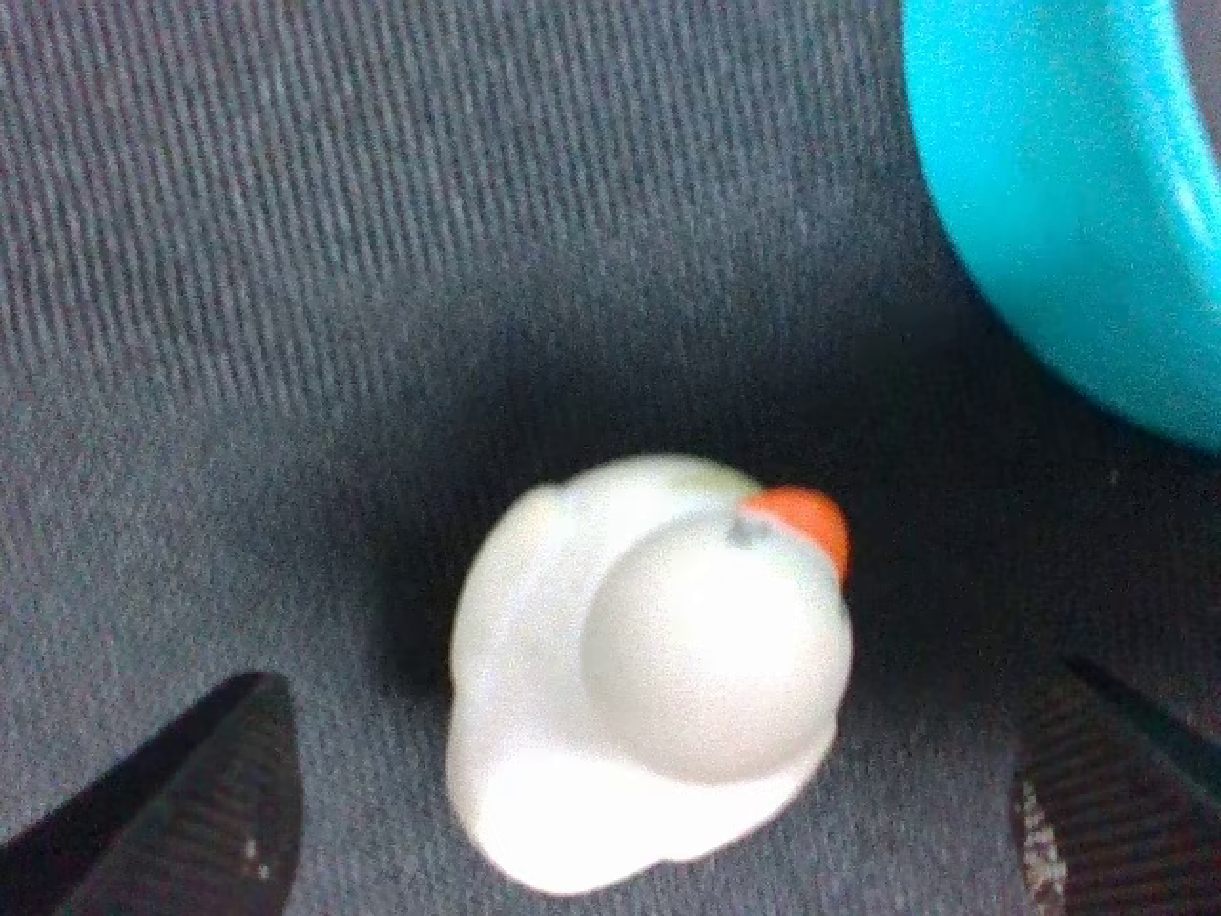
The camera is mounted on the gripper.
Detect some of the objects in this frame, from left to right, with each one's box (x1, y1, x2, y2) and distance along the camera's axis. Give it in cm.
1. white rubber duck: [446, 456, 851, 895]; 11.1 cm
2. turquoise plastic bowl: [904, 0, 1221, 450]; 9.4 cm

